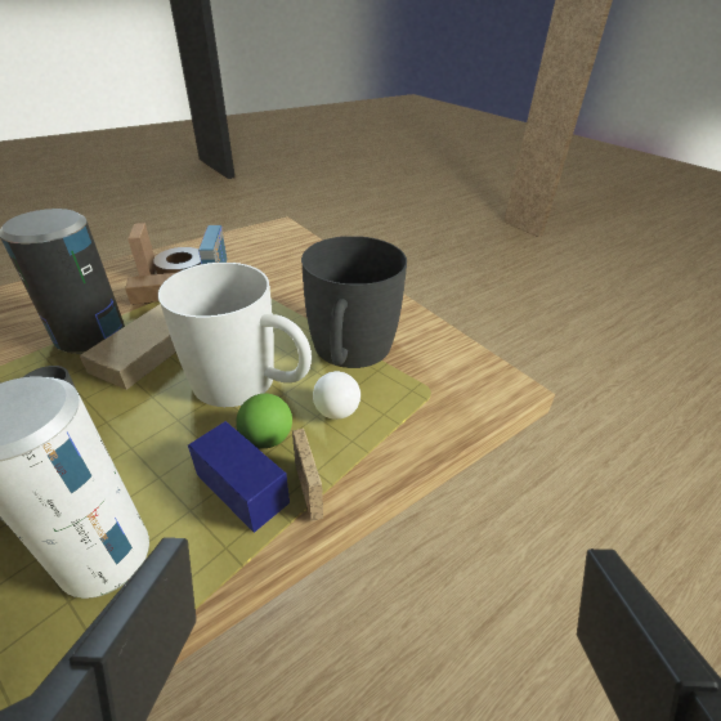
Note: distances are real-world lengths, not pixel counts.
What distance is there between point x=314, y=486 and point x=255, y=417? 76 millimeters.
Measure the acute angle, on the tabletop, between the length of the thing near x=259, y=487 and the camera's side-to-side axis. 42 deg.
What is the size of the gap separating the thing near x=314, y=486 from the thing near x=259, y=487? 11 millimeters.
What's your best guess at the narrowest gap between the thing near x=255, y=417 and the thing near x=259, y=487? 5 millimeters.
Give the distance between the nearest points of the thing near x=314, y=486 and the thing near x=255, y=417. 15 millimeters.
